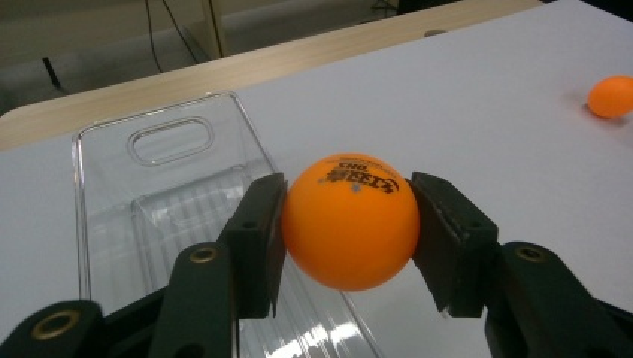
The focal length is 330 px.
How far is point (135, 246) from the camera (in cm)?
22.7
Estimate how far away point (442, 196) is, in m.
0.076
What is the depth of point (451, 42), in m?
0.419
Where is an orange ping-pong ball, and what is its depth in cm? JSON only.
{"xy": [609, 100], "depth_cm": 31.3}
